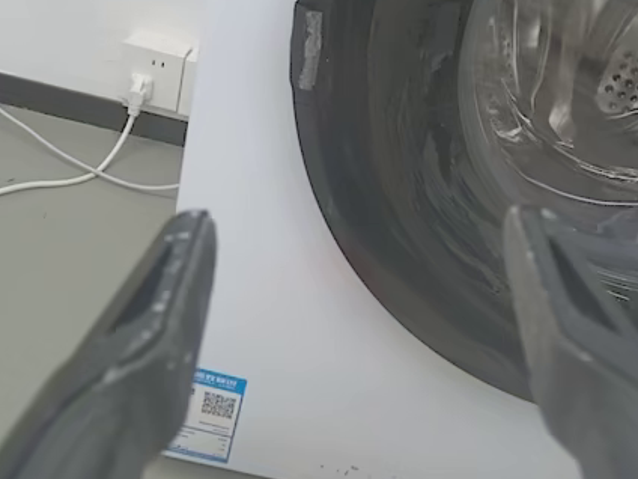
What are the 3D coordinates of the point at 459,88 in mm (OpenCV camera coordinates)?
(86, -93, 443)

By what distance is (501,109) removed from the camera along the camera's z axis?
46.7 centimetres

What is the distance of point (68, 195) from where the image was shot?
1065 mm

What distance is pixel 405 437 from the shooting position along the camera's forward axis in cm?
63.6

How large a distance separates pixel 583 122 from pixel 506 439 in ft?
0.926

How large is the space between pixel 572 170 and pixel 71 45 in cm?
90.6

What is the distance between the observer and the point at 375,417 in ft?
2.048

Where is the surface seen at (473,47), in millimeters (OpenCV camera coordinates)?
(93, -116, 433)

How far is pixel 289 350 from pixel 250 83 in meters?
0.227

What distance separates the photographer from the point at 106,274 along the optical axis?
0.935 meters

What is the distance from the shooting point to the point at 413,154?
1.482ft

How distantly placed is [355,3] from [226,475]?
0.481 meters

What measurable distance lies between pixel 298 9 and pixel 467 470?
43.6 centimetres

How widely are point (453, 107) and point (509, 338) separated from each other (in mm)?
165

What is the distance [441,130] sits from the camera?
1.480 feet

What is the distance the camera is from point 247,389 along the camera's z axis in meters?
0.624

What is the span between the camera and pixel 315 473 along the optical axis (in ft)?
2.225

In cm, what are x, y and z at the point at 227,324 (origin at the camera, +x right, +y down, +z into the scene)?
(-6.9, 6.5, 58.2)
